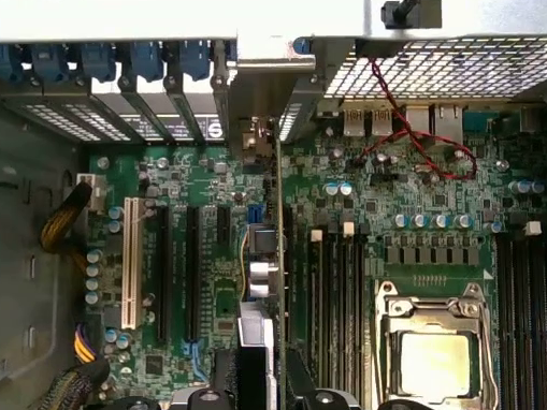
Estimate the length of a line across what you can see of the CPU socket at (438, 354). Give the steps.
Real size: about 7.4 cm
Edges: (374, 353), (491, 355)
Apparent size = sqrt((491 - 374)^2 + (355 - 353)^2) = 117 px
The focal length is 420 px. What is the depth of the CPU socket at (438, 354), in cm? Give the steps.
Distance from the camera = focal length * real size / apparent size = 420 * 7.4 / 117 = 26.6 cm
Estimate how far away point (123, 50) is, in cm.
17.8
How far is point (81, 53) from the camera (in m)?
0.18
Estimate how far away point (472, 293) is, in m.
0.28
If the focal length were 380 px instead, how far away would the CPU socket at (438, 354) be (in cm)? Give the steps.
Distance from the camera = focal length * real size / apparent size = 380 * 7.4 / 117 = 24.0 cm
